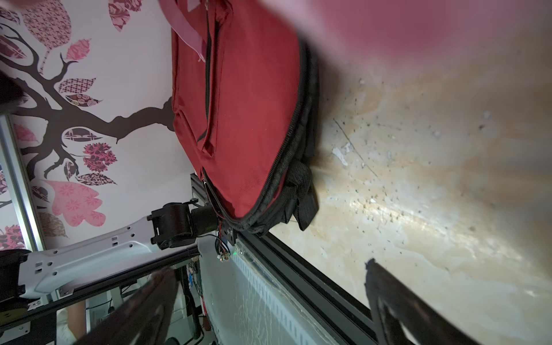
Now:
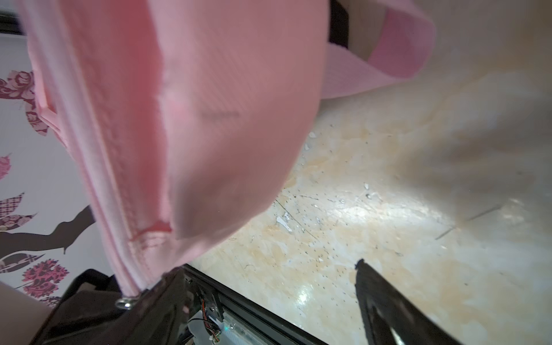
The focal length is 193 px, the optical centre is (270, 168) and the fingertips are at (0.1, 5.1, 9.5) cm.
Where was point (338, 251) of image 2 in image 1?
[402, 193]
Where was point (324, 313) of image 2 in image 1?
[352, 257]
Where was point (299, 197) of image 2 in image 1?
[374, 126]
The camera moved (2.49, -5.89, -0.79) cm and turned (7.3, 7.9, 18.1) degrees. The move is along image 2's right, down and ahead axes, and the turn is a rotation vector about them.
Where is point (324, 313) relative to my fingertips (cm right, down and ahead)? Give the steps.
Same point in image 1: (352, 257)
Lens distortion: small, but non-square pixels can throw off triangulation
Depth by eye ≈ 20.1 cm
Right of the camera ≈ 5.7 cm
Down from the camera ≈ 14.1 cm
Offset = (right, down, depth) - fingertips = (5.7, 14.1, 20.1) - (0.1, 5.1, 9.5) = (5.6, 9.0, 10.6) cm
Between the fingers? no
